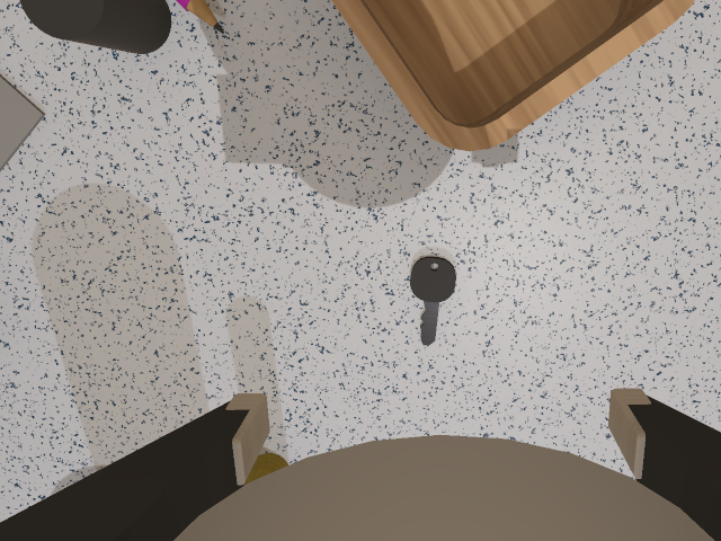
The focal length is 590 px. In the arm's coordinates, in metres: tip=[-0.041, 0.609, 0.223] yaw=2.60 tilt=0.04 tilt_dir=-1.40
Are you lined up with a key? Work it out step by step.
Key: at (432, 291)
Spot straight below the gripper: (445, 245)
Offset right in the image ≈ -0.007 m
Offset up in the image ≈ -0.022 m
Image right, in the arm's axes = (cos(yaw), sin(yaw)) = (cos(2.60), sin(2.60)) = (-0.857, 0.516)
Image up, in the arm's axes = (-sin(yaw), cos(yaw)) = (-0.516, -0.857)
Move = offset right × image right + offset up × image up = -0.007 × (-0.857, 0.516) + (-0.022) × (-0.516, -0.857) = (0.017, 0.015) m
Target = tip + move = (-0.041, 0.609) + (0.017, 0.015) = (-0.024, 0.624) m
Distance to move = √(0.017² + 0.015²) = 0.023 m
Lined up (within 0.02 m)? 0.023 ≥ 0.02, so no
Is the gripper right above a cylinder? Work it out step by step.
Cylinder: at (104, 21)
Spot straight below the gripper: (445, 245)
Offset right in the image ≈ -0.124 m
Offset up in the image ≈ 0.095 m
Image right, in the arm's axes = (cos(yaw), sin(yaw)) = (cos(2.60), sin(2.60)) = (-0.857, 0.516)
Image up, in the arm's axes = (-sin(yaw), cos(yaw)) = (-0.516, -0.857)
Move = offset right × image right + offset up × image up = -0.124 × (-0.857, 0.516) + 0.095 × (-0.516, -0.857) = (0.057, -0.145) m
Target = tip + move = (-0.041, 0.609) + (0.057, -0.145) = (0.016, 0.464) m
Distance to move = √(0.057² + (-0.145)²) = 0.156 m
Lined up (within 0.02 m)? 0.156 ≥ 0.02, so no
